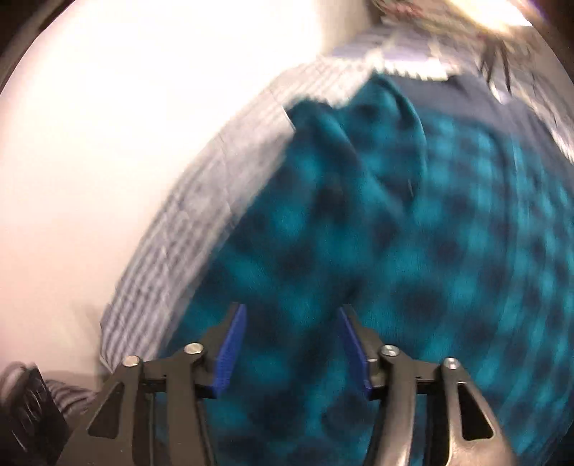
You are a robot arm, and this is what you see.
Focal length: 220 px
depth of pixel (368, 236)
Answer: About 15.6 cm.
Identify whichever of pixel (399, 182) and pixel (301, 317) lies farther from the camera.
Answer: Pixel (399, 182).
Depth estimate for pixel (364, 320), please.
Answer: About 13.4 cm.
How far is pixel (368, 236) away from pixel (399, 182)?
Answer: About 6.7 cm.
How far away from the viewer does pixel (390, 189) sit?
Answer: About 17.3 cm.
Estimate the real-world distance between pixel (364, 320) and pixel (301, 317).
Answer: About 4.4 cm.
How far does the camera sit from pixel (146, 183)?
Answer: About 27.4 cm.
